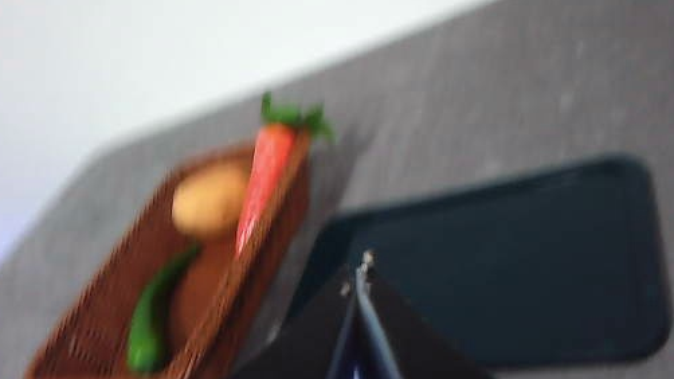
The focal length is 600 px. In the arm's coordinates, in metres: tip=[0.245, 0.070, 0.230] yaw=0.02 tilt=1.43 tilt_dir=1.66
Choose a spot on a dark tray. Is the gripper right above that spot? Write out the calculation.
Dark tray: pixel (521, 274)
Spot straight below the gripper: below the picture
Offset right in the picture: about 0.022 m
Offset up in the picture: about 0.197 m
Picture right, in the arm's axes = (cos(yaw), sin(yaw)) = (cos(0.02), sin(0.02)) = (1.000, 0.020)
Picture up, in the arm's axes = (-sin(yaw), cos(yaw)) = (-0.020, 1.000)
Move = offset right * picture right + offset up * picture up = 0.022 * (1.000, 0.020) + 0.197 * (-0.020, 1.000) = (0.018, 0.197) m
Goal = tip + move = (0.245, 0.070) + (0.018, 0.197) = (0.263, 0.267) m
Length of the move = sqrt(0.018^2 + 0.197^2) = 0.198 m
Lined up (within 0.02 m)? 0.198 >= 0.02, so no
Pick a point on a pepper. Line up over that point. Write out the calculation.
Pepper: pixel (156, 315)
Spot straight below the gripper: below the picture
Offset right in the picture: about -0.279 m
Offset up in the picture: about 0.283 m
Picture right, in the arm's axes = (cos(yaw), sin(yaw)) = (cos(0.02), sin(0.02)) = (1.000, 0.020)
Picture up, in the arm's axes = (-sin(yaw), cos(yaw)) = (-0.020, 1.000)
Move = offset right * picture right + offset up * picture up = -0.279 * (1.000, 0.020) + 0.283 * (-0.020, 1.000) = (-0.285, 0.277) m
Goal = tip + move = (0.245, 0.070) + (-0.285, 0.277) = (-0.040, 0.347) m
Length of the move = sqrt((-0.285)^2 + 0.277^2) = 0.397 m
Lined up to begin with (within 0.02 m)? 0.397 >= 0.02, so no
